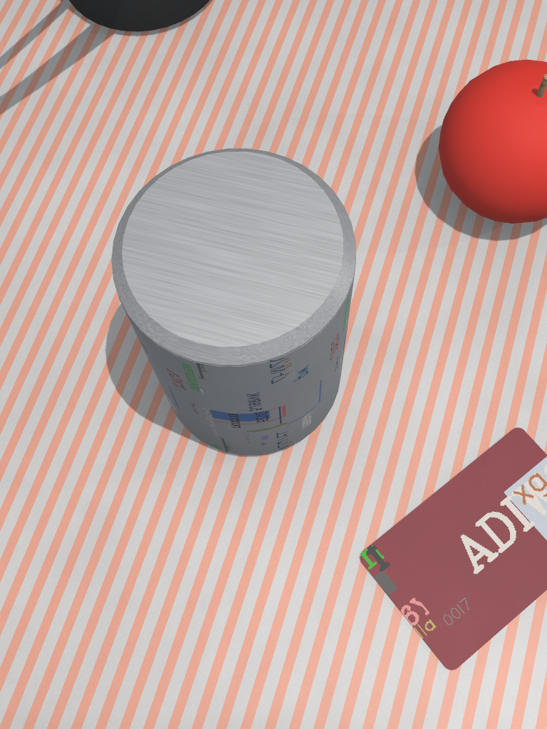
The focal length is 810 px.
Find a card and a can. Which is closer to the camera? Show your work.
Card: at (470, 551), depth: about 31.3 cm
Can: at (239, 294), depth: about 23.5 cm
Depths: 23.5 < 31.3
Closer to the camera: can
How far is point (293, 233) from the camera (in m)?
0.242
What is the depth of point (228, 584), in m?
0.313
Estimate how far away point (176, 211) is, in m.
0.245
